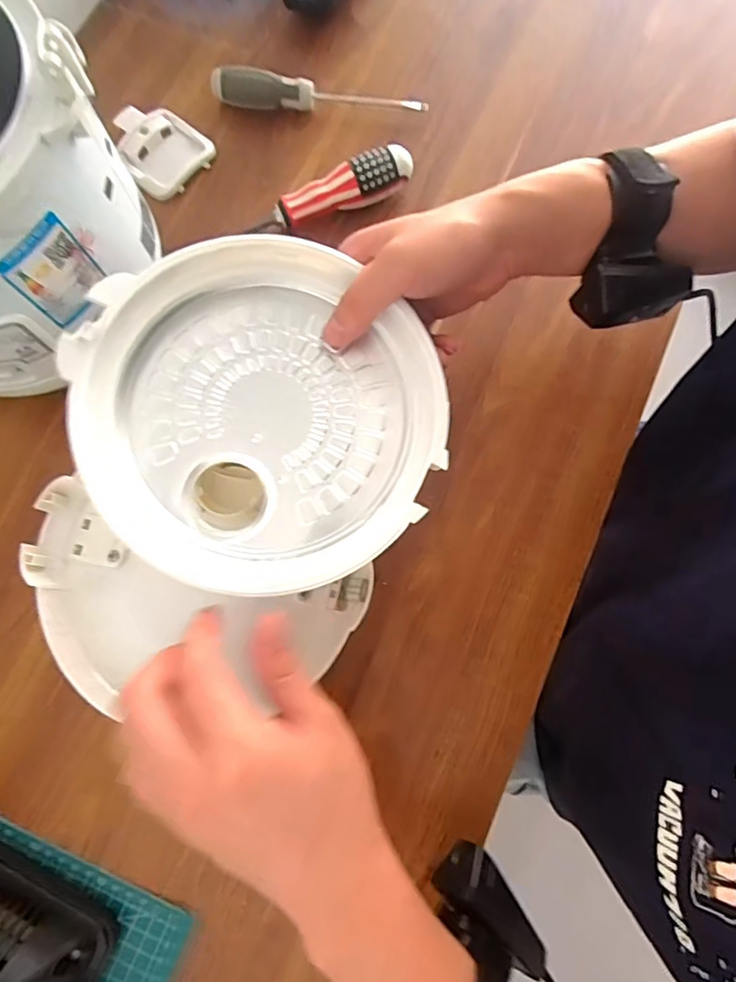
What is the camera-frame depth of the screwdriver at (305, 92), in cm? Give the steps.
Opposite edges: (211, 84), (427, 103)
Real size across the line of sight ≈ 19.4 cm
Apparent size = √((427 − 211)² + (103 − 84)²) = 217 px
Focal length ≈ 540 px
Distance = focal length × real size ÷ apparent size = 540 × 19.4 ÷ 217 = 48.3 cm
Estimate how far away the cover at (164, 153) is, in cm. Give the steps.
Opposite edges: (126, 107), (190, 180)
Real size across the line of sight ≈ 8.7 cm
Apparent size = √((190 − 126)² + (180 − 107)²) = 97 px
Distance = focal length × real size ÷ apparent size = 540 × 8.7 ÷ 97 = 48.4 cm
